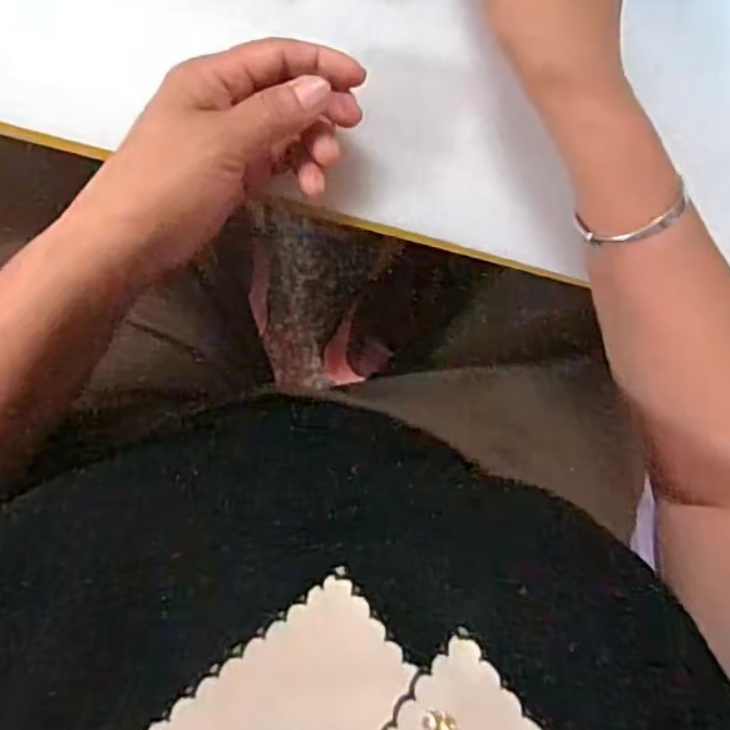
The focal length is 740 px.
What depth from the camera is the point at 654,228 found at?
1.080 ft

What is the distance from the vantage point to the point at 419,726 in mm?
218

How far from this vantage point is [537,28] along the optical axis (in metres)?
0.308

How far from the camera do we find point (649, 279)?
346 millimetres

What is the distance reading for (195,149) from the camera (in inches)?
11.52

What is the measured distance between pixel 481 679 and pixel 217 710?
72mm

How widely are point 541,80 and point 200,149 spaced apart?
0.518 feet

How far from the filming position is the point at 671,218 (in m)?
0.325

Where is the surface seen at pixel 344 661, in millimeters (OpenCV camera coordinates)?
(-5, 80, 233)

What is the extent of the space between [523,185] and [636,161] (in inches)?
2.53

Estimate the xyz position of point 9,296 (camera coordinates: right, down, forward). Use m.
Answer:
(-0.146, -0.031, 0.307)

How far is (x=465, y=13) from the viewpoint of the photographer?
0.355m

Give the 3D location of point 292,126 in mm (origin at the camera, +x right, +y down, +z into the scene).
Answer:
(-31, -105, 307)

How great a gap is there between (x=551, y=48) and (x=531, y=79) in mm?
17

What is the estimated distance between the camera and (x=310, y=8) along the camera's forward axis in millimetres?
347

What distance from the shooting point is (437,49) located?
361 mm
